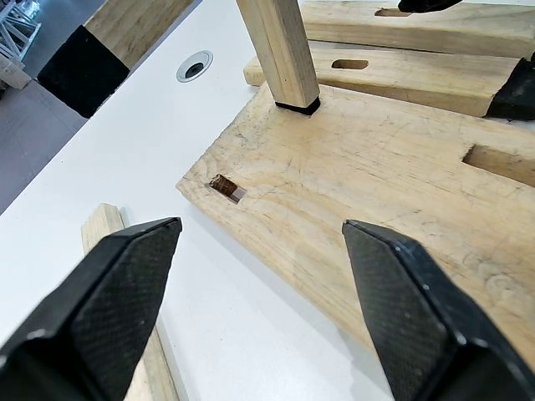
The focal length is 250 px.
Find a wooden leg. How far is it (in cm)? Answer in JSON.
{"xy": [273, 21], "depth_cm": 14.7}
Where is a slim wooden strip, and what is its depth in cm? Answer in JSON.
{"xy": [487, 29], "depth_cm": 16.4}
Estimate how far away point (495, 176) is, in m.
0.12
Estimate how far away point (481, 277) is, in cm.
11.0
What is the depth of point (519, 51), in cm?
15.6
